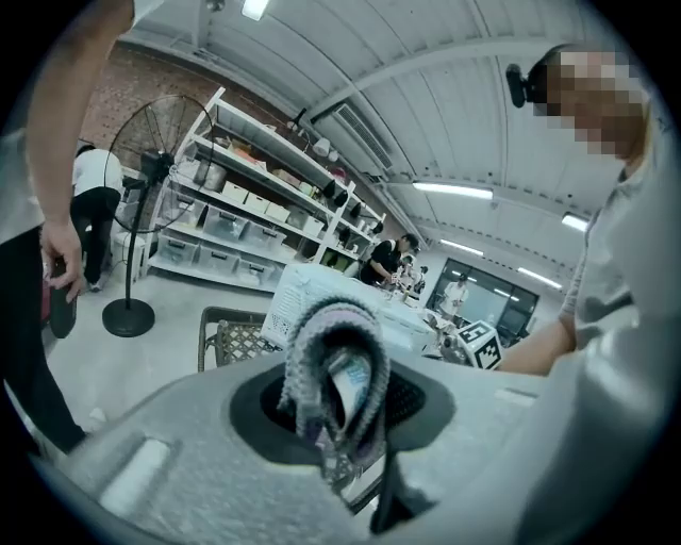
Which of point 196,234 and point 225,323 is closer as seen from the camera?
point 225,323

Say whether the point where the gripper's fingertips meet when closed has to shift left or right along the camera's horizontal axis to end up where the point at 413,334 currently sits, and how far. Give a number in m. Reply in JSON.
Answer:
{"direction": "right", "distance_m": 0.189}

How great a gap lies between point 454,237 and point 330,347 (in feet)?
16.697

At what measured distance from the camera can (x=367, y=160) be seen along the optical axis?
2.354 meters

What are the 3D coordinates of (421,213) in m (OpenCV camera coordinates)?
(2.189, -1.461, 3.932)

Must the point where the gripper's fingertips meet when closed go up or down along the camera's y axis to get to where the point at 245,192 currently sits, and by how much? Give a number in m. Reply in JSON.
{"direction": "up", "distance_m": 0.833}

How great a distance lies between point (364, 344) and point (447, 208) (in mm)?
4043

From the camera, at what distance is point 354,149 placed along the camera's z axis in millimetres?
2197

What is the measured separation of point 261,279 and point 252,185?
1.248 m

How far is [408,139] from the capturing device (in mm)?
1854

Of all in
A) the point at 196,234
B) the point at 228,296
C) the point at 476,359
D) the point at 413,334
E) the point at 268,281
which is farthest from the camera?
the point at 268,281

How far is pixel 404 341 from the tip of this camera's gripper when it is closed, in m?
0.338

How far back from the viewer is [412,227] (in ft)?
13.863

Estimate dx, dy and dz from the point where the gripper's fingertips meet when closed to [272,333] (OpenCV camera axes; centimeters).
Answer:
(-20.7, 14.2, 32.3)

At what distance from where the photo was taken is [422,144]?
5.884 feet

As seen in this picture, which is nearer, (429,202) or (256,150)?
(256,150)

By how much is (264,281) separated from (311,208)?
3.874ft

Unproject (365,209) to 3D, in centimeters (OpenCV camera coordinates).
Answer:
(41.9, -98.3, 258.6)

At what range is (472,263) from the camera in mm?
4259

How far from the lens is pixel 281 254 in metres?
1.988

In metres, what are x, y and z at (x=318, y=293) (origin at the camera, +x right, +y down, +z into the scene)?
(-0.056, 0.066, 0.409)

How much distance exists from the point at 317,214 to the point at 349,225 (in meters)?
0.521

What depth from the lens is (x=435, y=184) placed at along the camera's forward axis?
2010 mm

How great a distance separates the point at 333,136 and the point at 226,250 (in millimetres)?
2217

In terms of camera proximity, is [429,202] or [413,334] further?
[429,202]

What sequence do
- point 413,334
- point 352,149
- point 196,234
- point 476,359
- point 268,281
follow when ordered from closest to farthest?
point 476,359 < point 413,334 < point 196,234 < point 268,281 < point 352,149

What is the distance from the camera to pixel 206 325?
14.63 inches
